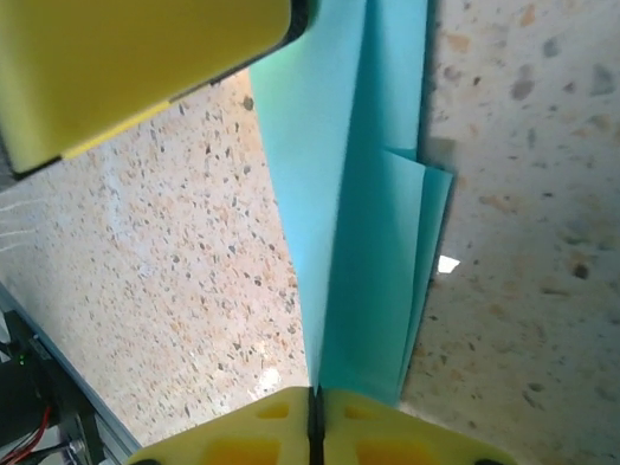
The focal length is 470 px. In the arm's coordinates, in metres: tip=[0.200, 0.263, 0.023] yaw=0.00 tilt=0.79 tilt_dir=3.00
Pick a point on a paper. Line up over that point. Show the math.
Paper: pixel (337, 95)
Spot straight below the gripper: (361, 379)
Error right in the image: about -0.006 m
Error up in the image: about 0.060 m
Image right, in the arm's axes = (cos(yaw), sin(yaw)) = (cos(0.00), sin(0.00)) = (1.000, 0.000)
Image up, in the arm's axes = (-sin(yaw), cos(yaw)) = (0.000, 1.000)
Move = error right * image right + error up * image up = -0.006 * (1.000, 0.000) + 0.060 * (0.000, 1.000) = (-0.006, 0.060) m
Goal = tip + move = (0.200, 0.263) + (-0.006, 0.060) = (0.194, 0.323) m
Length of the move = sqrt((-0.006)^2 + 0.060^2) = 0.060 m
Lined up before the move (within 0.02 m)? 0.060 >= 0.02, so no
